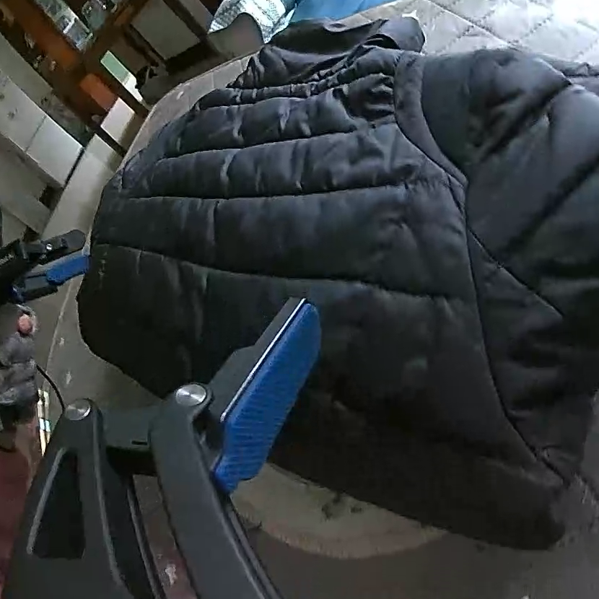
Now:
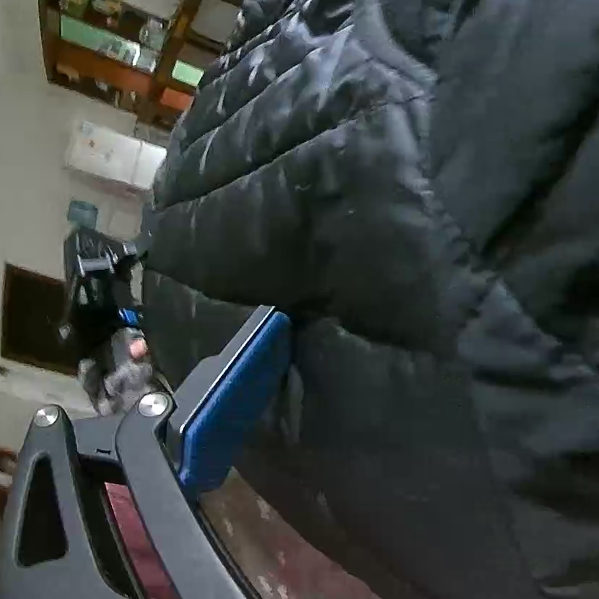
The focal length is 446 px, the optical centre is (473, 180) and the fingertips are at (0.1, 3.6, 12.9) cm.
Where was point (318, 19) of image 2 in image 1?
[358, 105]
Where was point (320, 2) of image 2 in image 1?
[362, 93]
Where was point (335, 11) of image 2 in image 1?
[375, 105]
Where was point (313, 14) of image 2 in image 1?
[354, 99]
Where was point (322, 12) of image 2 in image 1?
[362, 101]
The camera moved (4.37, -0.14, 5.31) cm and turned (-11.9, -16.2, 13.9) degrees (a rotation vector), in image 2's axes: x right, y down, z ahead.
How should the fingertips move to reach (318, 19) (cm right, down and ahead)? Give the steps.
Same point in image 1: (358, 105)
Lens distortion: large, but it has little effect on this depth
With the camera's turn undone = (358, 105) rotated by (11.9, 16.2, -13.9) degrees = (457, 26)
Shift in x = 457 - 318 = 139 px
Pixels from centre = 457 - 473 = -16 px
Depth = (focal length · move right - pixels from centre · move ahead) / shift = (446 · 4.37 - (-16) · 5.31) / 139 = (1949.02 - (-84.96)) / 139 = 2033.98 / 139 = 14.6 cm
Right of the camera ≈ -5.6 cm
Down from the camera ≈ -5.9 cm
Offset = (right, down, depth) - fingertips = (-5.6, -5.9, 14.6) - (0.1, 3.6, 12.9) = (-5.7, -9.5, 1.7) cm
Is that point where the fingertips would close? no
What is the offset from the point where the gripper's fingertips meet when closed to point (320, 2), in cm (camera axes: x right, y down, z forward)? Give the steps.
Same point in image 1: (362, 93)
Lens distortion: large, but it has little effect on this depth
With the camera's turn undone = (362, 93) rotated by (11.9, 16.2, -13.9) degrees = (458, 12)
Shift in x = 458 - 320 = 138 px
Pixels from centre = 458 - 473 = -15 px
Depth = (focal length · move right - pixels from centre · move ahead) / shift = (446 · 4.37 - (-15) · 5.31) / 138 = (1949.02 - (-79.65)) / 138 = 2028.67 / 138 = 14.7 cm
Right of the camera ≈ -5.6 cm
Down from the camera ≈ -6.5 cm
Offset = (right, down, depth) - fingertips = (-5.6, -6.5, 14.7) - (0.1, 3.6, 12.9) = (-5.7, -10.1, 1.8) cm
Is that point where the fingertips would close? no
